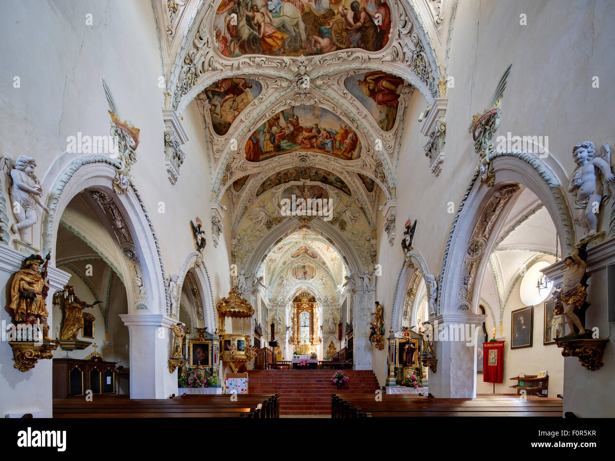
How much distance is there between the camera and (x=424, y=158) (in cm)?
1214

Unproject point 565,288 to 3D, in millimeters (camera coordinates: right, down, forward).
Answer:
(2500, 563, 4949)

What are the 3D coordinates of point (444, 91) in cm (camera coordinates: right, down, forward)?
(287, -289, 1064)

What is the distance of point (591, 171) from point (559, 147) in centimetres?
103

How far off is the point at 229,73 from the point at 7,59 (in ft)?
26.0

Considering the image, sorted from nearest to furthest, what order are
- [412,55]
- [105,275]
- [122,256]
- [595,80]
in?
[595,80] → [122,256] → [412,55] → [105,275]

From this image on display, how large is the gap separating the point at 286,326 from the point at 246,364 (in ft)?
51.3

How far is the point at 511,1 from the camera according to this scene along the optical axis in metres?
7.45

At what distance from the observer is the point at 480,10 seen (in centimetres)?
881

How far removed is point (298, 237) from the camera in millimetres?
30624

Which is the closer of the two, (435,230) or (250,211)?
(435,230)

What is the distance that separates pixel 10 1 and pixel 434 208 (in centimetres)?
841

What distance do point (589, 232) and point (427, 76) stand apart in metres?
7.13

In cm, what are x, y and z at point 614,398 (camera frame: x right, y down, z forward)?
(270, 148, 449)

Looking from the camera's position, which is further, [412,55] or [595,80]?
[412,55]

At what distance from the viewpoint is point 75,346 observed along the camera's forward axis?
1353cm

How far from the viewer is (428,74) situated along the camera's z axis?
11.2m

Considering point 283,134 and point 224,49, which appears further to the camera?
point 283,134

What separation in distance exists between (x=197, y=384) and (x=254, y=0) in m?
9.78

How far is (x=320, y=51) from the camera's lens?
1333cm

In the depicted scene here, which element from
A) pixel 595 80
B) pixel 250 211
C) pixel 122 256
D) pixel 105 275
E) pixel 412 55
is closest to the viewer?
pixel 595 80

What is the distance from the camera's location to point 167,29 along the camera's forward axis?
35.0ft

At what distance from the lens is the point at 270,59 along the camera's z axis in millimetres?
13264
